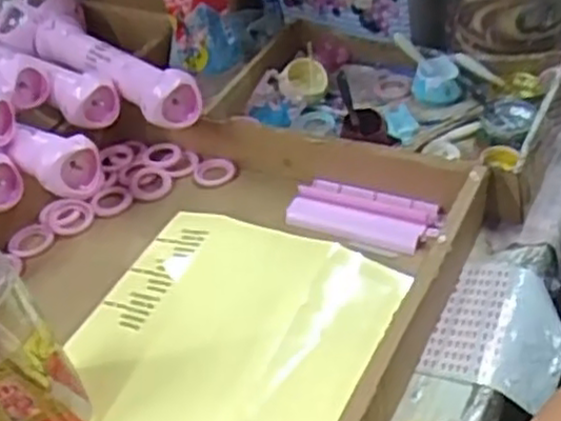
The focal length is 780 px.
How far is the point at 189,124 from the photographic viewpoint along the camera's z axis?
664 millimetres

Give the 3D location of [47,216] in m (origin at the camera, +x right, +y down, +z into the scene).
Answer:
(-0.205, 0.005, 0.691)

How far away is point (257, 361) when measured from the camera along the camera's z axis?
1.725 ft

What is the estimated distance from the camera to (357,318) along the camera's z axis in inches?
20.58

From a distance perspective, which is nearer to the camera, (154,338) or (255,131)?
(154,338)

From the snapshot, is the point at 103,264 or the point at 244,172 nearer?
the point at 103,264

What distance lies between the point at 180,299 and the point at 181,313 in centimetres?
1.3

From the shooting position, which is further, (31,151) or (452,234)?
(31,151)

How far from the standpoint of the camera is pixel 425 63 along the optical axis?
748 mm

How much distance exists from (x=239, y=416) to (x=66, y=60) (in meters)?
0.445

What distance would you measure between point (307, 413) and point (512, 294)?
0.580 ft

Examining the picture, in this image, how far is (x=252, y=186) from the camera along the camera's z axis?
692mm

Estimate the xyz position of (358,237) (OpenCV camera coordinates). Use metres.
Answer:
(0.062, 0.021, 0.615)

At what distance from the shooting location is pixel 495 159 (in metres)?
0.666

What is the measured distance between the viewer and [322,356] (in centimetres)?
51.1

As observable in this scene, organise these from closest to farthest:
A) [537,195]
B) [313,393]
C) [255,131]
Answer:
1. [313,393]
2. [537,195]
3. [255,131]

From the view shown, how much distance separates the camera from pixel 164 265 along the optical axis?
60.4 centimetres

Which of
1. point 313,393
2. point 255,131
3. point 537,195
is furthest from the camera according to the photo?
point 255,131

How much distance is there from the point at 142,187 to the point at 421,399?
0.324 meters

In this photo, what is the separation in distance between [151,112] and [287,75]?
0.176 m

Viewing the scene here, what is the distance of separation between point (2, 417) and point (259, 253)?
214 mm

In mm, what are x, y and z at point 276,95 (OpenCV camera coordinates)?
(-4, -113, 759)

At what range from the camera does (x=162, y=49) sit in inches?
32.81
